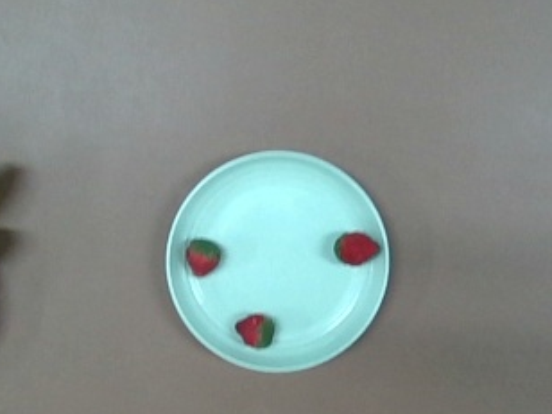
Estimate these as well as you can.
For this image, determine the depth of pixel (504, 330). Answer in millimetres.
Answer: The z-distance from the camera to pixel (504, 330) is 653 millimetres.
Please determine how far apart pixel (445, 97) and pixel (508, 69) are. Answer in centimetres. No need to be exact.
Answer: The distance from pixel (445, 97) to pixel (508, 69) is 6 centimetres.
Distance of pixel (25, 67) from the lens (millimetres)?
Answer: Pixel (25, 67) has a depth from the camera of 626 millimetres.
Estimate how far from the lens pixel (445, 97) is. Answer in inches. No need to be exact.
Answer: Pixel (445, 97) has a depth from the camera of 25 inches.
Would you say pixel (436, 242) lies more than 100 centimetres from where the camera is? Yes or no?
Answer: No
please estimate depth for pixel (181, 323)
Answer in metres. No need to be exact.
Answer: In this image, the depth of pixel (181, 323) is roughly 0.65 metres.
